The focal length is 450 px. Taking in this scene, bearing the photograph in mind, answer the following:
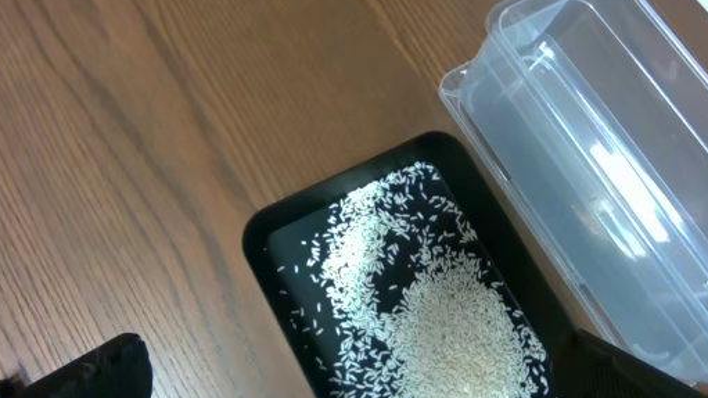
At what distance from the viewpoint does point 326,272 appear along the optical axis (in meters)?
0.345

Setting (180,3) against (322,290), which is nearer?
(322,290)

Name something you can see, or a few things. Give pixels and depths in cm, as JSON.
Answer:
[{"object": "rice", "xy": [449, 341], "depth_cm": 34.6}]

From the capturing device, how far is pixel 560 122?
0.308 metres

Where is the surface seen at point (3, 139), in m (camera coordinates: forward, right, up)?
(0.334, -0.266, 0.045)

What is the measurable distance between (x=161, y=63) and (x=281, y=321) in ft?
0.768

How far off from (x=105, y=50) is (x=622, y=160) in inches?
18.33

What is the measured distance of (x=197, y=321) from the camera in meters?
0.321

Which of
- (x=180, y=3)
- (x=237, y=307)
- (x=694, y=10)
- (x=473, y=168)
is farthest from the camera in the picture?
(x=694, y=10)

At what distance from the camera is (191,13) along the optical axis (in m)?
0.390

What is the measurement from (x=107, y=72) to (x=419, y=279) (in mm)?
303

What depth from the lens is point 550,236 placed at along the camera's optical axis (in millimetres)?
382

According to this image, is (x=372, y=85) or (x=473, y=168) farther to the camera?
(x=372, y=85)

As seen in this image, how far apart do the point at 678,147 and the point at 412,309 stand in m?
0.259

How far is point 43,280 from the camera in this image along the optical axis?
1.022 feet

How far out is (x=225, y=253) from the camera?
13.28 inches

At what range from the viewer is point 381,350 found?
0.336 metres

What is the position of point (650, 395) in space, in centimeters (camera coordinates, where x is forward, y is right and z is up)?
(6.7, 4.4, -2.9)
